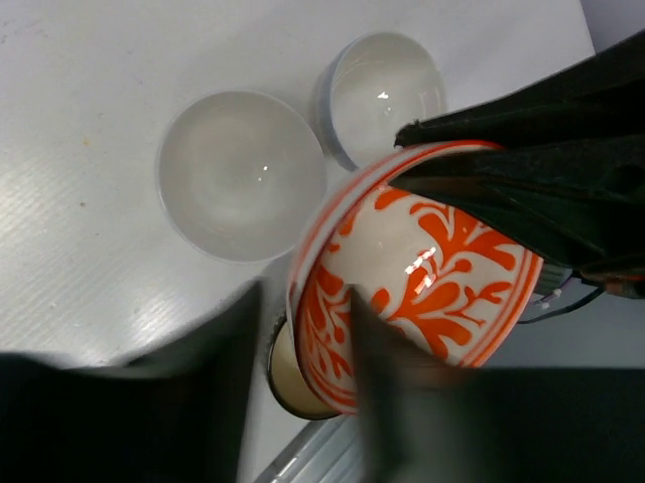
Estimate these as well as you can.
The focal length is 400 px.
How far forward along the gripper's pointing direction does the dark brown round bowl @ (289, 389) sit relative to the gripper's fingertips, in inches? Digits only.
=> 1.3
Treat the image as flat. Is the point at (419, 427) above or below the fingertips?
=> Below.
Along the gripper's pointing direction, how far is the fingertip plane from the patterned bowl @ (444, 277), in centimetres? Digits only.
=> 2.7
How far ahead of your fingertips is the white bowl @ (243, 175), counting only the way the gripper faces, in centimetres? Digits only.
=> 16.7
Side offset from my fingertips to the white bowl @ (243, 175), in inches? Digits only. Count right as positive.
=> -2.4
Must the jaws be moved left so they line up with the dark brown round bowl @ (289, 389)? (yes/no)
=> Yes.
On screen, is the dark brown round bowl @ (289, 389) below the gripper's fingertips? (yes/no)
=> Yes.
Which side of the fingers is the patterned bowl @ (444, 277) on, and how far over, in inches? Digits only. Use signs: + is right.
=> 2.5
